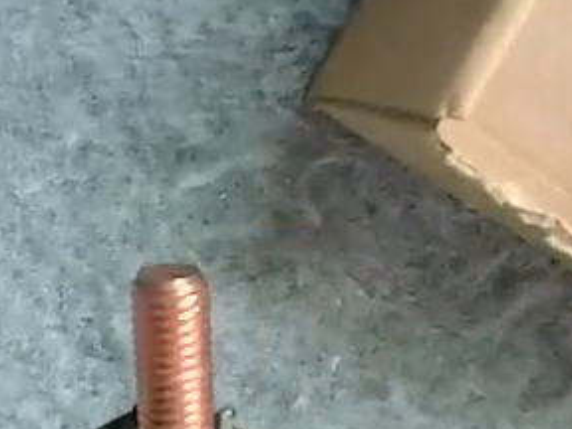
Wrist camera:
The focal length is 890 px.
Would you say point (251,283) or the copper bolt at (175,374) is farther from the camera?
Point (251,283).
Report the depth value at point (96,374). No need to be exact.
About 16 cm.
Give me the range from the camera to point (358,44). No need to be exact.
About 16 cm.
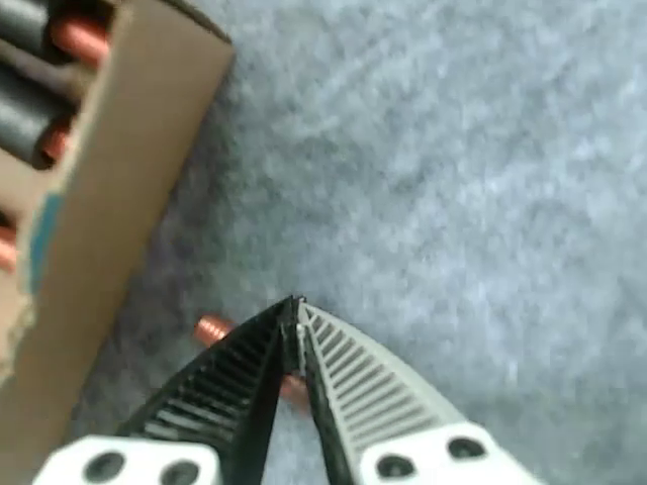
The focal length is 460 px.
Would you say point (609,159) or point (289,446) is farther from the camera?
Point (289,446).
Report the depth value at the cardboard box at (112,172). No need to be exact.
About 8 cm.
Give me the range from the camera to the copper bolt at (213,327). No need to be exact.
About 12 cm.
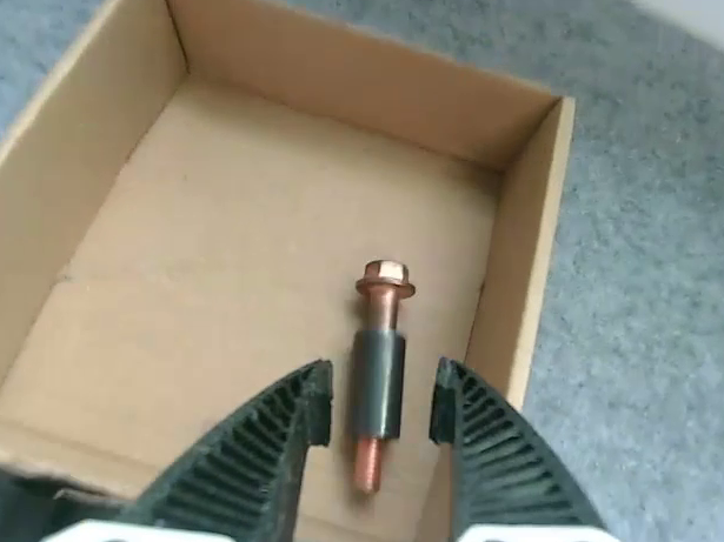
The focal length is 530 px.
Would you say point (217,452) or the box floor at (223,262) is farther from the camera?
The box floor at (223,262).
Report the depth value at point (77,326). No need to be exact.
About 18 cm.
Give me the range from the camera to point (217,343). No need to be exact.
About 18 cm.
